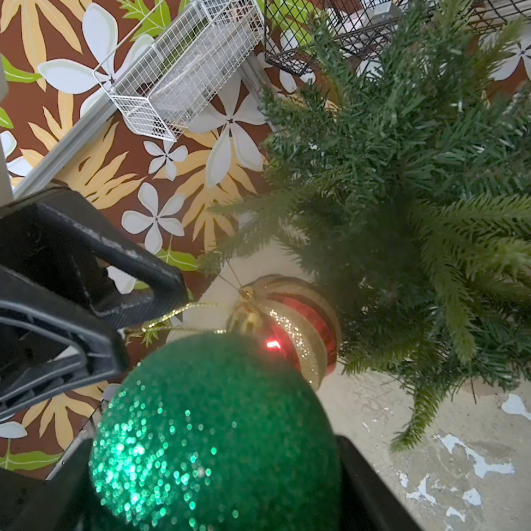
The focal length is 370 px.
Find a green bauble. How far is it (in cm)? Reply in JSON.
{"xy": [215, 464], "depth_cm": 6.7}
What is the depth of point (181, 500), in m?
0.07
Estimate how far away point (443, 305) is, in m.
0.22
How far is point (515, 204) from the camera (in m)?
0.20
